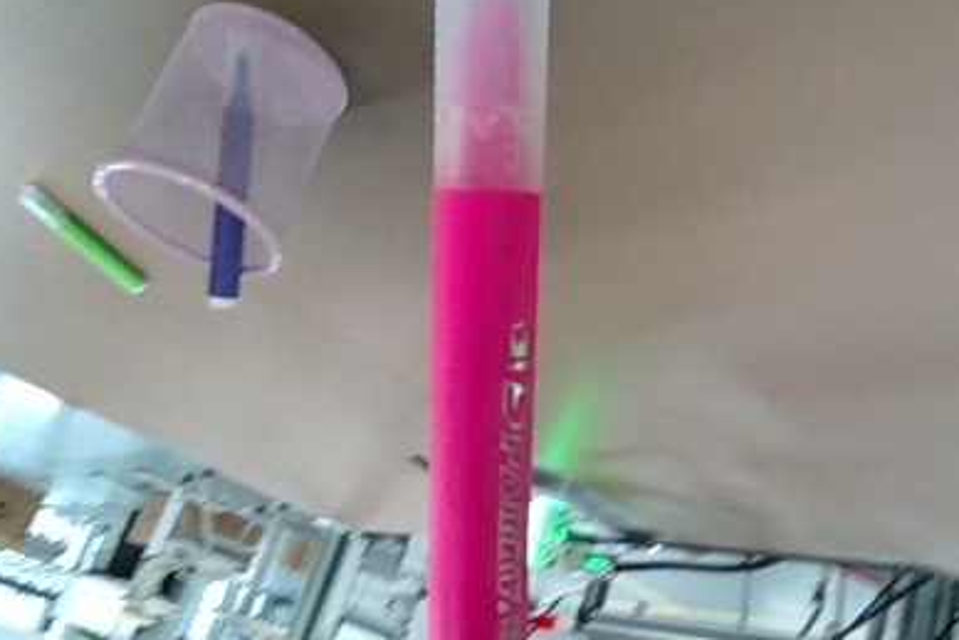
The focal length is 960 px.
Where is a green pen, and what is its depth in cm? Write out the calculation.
Location: (82, 238)
Opposite edges: (23, 188), (142, 289)
Size in pixels = √((142 − 23)² + (289 − 188)²) = 156 px
Real size ≈ 12.5 cm
Distance from the camera = focal length × real size / size in pixels = 960 × 12.5 / 156 = 76.9 cm
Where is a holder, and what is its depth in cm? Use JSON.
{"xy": [231, 124], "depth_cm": 43.3}
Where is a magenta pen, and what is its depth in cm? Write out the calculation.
Location: (485, 450)
Opposite edges: (430, 362), (534, 364)
Size in pixels = √((534 − 430)² + (364 − 362)²) = 104 px
Real size ≈ 1.5 cm
Distance from the camera = focal length × real size / size in pixels = 960 × 1.5 / 104 = 13.8 cm
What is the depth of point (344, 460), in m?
1.21
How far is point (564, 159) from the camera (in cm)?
47.7
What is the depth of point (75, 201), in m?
0.72
